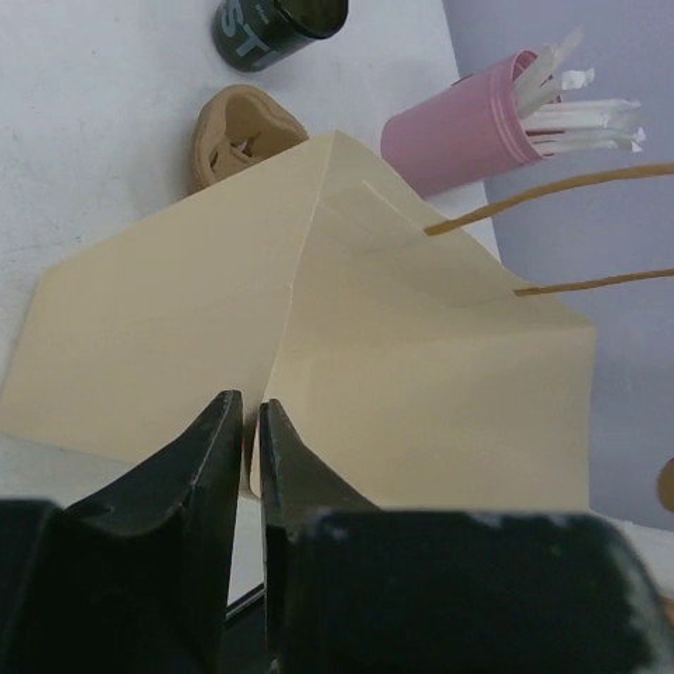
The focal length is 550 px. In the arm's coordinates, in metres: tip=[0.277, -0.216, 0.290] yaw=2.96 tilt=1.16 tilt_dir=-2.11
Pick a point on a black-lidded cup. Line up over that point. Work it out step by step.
Black-lidded cup: pixel (257, 34)
Going straight down, the gripper lands at: (128, 410)
Gap right in the picture ≈ 0.152 m
Gap up in the picture ≈ 0.311 m
Picture right, in the arm's axes = (cos(yaw), sin(yaw)) = (cos(2.96), sin(2.96)) = (-0.984, 0.181)
Picture up, in the arm's axes = (-sin(yaw), cos(yaw)) = (-0.181, -0.984)
Move = gap right × picture right + gap up × picture up = 0.152 × (-0.984, 0.181) + 0.311 × (-0.181, -0.984) = (-0.206, -0.279) m
Goal = tip + move = (0.277, -0.216) + (-0.206, -0.279) = (0.071, -0.495) m
Distance to move = √((-0.206)² + (-0.279)²) = 0.347 m
Lined up already (within 0.02 m)? 0.347 ≥ 0.02, so no
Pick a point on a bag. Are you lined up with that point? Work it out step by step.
Bag: pixel (409, 393)
Going straight down, the gripper lands at: (128, 410)
Gap right in the picture ≈ 0.246 m
Gap up in the picture ≈ 0.018 m
Picture right, in the arm's axes = (cos(yaw), sin(yaw)) = (cos(2.96), sin(2.96)) = (-0.984, 0.181)
Picture up, in the arm's axes = (-sin(yaw), cos(yaw)) = (-0.181, -0.984)
Move = gap right × picture right + gap up × picture up = 0.246 × (-0.984, 0.181) + 0.018 × (-0.181, -0.984) = (-0.245, 0.027) m
Goal = tip + move = (0.277, -0.216) + (-0.245, 0.027) = (0.032, -0.189) m
Distance to move = √((-0.245)² + 0.027²) = 0.246 m
Lined up (within 0.02 m)? 0.246 ≥ 0.02, so no
